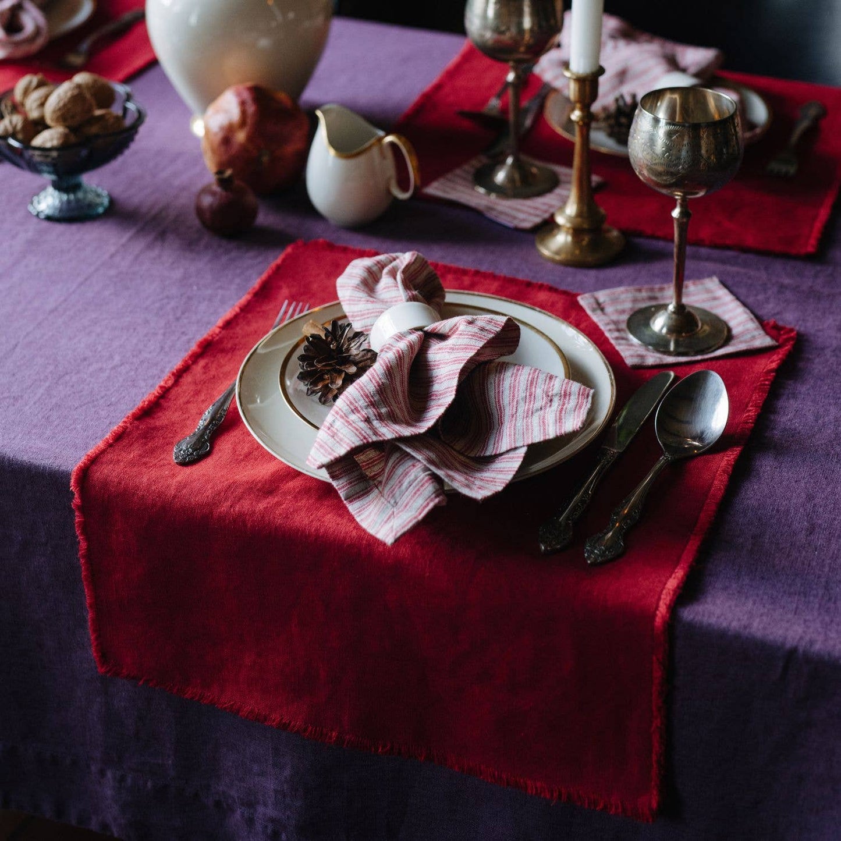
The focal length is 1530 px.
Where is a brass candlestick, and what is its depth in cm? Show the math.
Position in the image: (579, 207)
Edges: (579, 264), (583, 74)
Span in the image = √((583 − 579)² + (264 − 74)²) = 190 px
Physical span ≈ 15.8 cm
Distance = focal length × physical span / span in the image = 1530 × 15.8 / 190 = 127.2 cm
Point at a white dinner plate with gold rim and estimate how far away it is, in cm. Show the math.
Position in the image: (304, 415)
Edges: (236, 394), (610, 368)
Span in the image = √((610 − 236)² + (394 − 368)²) = 375 px
Physical span ≈ 25.7 cm
Distance = focal length × physical span / span in the image = 1530 × 25.7 / 375 = 104.9 cm
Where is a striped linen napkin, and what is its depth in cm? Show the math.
Position in the image: (433, 403)
Edges: (393, 542), (433, 269)
Span in the image = √((433 − 393)² + (542 − 269)²) = 276 px
Physical span ≈ 17.5 cm
Distance = focal length × physical span / span in the image = 1530 × 17.5 / 276 = 97.0 cm
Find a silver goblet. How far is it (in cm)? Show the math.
Position in the image: (683, 171)
Edges: (678, 355), (688, 88)
Span in the image = √((688 − 678)² + (355 − 88)²) = 267 px
Physical span ≈ 19.0 cm
Distance = focal length × physical span / span in the image = 1530 × 19.0 / 267 = 108.9 cm
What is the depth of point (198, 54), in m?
1.410
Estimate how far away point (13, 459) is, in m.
1.053
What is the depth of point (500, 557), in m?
0.959
